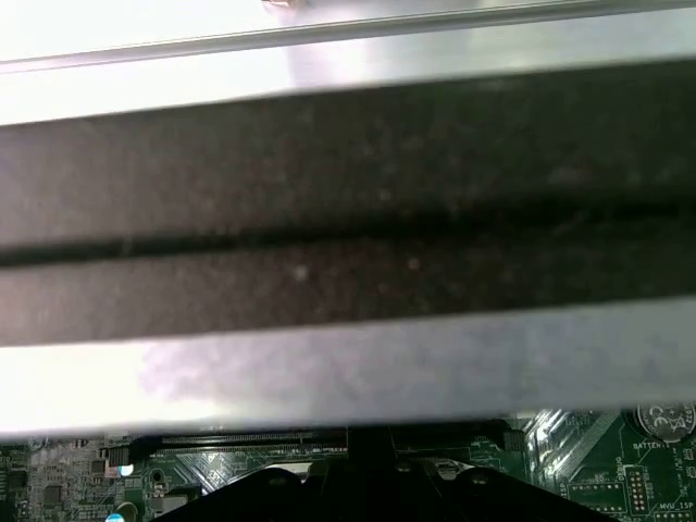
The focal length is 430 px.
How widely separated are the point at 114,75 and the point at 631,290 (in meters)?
0.260

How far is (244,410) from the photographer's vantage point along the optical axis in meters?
0.024

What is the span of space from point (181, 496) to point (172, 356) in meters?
0.167

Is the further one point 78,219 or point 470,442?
point 470,442

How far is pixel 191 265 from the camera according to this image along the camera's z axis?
0.96 inches

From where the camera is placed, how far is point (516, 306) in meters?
0.022

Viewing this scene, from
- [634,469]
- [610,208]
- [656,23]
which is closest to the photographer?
[610,208]

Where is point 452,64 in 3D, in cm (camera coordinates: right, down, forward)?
(5.1, -9.9, 20.9)

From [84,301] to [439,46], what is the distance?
22.5 cm

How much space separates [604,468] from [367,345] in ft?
0.582

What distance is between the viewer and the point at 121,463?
15.2cm

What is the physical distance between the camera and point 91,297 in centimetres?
2.5

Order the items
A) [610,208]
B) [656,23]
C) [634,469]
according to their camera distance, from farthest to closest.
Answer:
[656,23]
[634,469]
[610,208]

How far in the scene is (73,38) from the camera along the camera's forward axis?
224 mm

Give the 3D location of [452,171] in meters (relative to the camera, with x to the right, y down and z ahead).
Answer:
(0.005, -0.005, 0.022)

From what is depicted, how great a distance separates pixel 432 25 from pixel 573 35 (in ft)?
0.225

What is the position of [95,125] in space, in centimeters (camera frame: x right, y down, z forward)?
(-1.5, -0.8, 2.5)

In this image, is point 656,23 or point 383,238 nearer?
point 383,238

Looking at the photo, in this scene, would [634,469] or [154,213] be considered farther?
[634,469]

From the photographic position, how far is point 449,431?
16.1 cm

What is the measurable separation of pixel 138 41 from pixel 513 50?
190 millimetres

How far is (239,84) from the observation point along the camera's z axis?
21.5cm

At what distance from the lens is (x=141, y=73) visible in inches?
8.63
